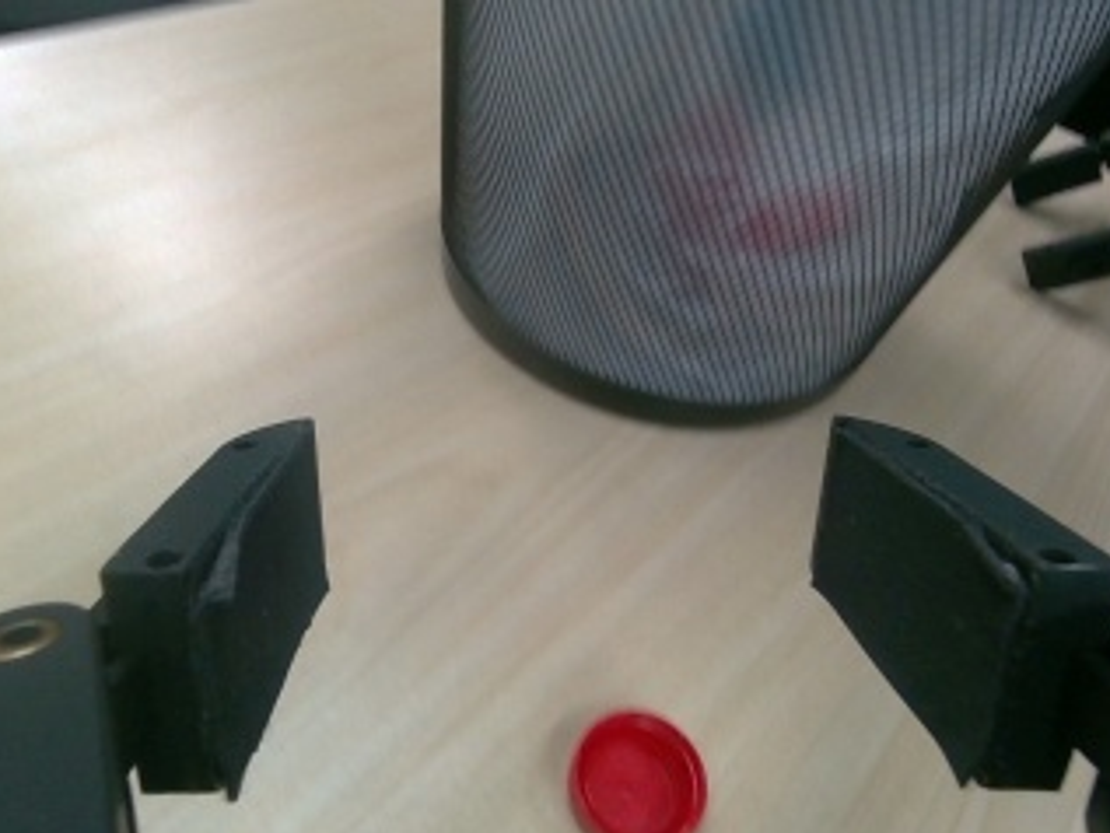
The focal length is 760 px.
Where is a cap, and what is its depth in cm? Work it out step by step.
Pixel: (642, 775)
Edges: (572, 775), (705, 775)
Apparent size = 705 - 572 = 133 px
Real size: about 3.3 cm
Distance = focal length * real size / apparent size = 760 * 3.3 / 133 = 18.9 cm
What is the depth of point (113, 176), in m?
0.325
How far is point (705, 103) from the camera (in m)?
0.191
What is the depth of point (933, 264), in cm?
24.7
